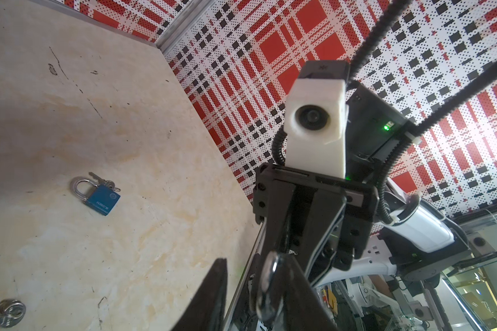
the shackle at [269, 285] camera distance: 8.5cm.
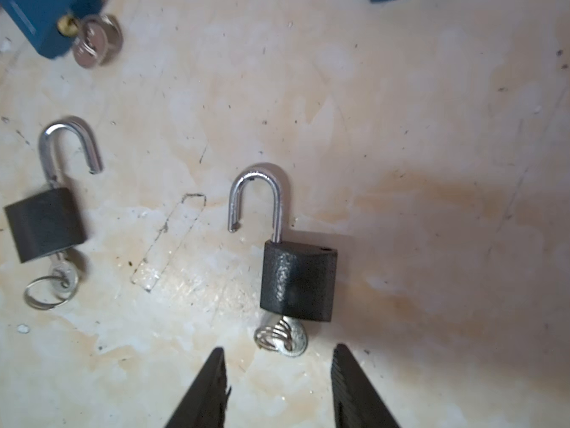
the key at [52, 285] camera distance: 14.5cm.
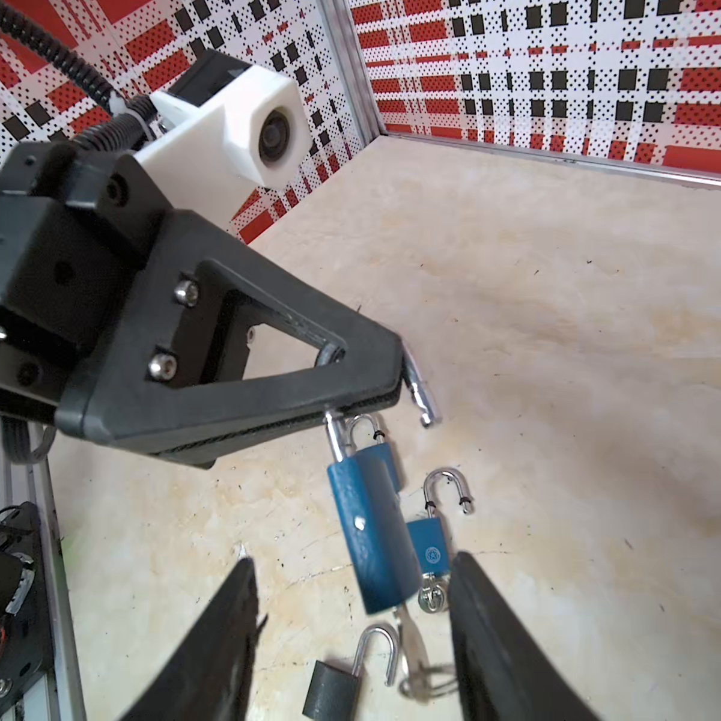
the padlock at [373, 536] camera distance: 9.4cm.
